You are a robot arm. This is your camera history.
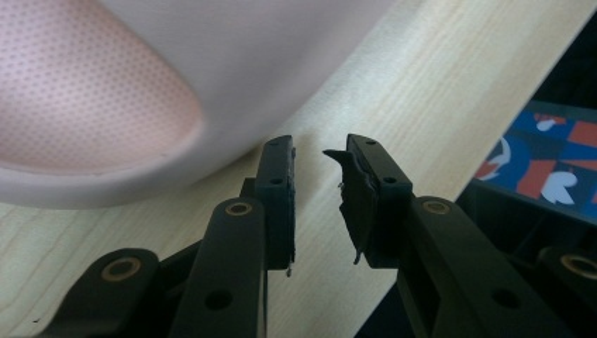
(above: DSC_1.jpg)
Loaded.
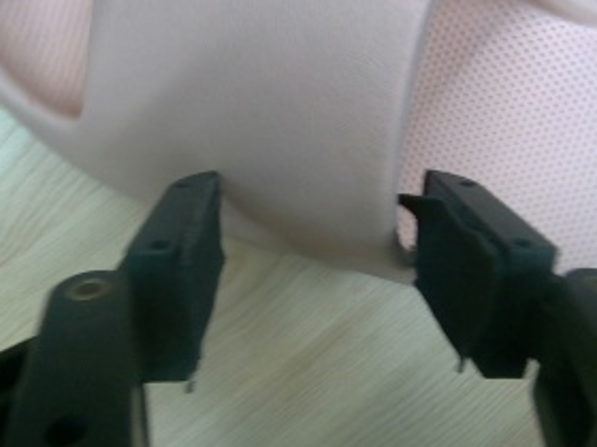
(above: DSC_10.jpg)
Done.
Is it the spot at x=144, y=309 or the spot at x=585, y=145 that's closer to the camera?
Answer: the spot at x=144, y=309
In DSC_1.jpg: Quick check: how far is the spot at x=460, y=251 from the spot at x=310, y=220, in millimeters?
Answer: around 73 millimetres
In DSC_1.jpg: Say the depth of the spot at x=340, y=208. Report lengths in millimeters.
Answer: around 131 millimetres
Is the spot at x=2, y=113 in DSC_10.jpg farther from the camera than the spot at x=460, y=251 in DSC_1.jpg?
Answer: yes
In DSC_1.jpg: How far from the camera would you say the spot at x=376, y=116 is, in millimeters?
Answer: around 129 millimetres
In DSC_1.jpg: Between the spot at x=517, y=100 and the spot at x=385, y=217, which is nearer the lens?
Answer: the spot at x=385, y=217
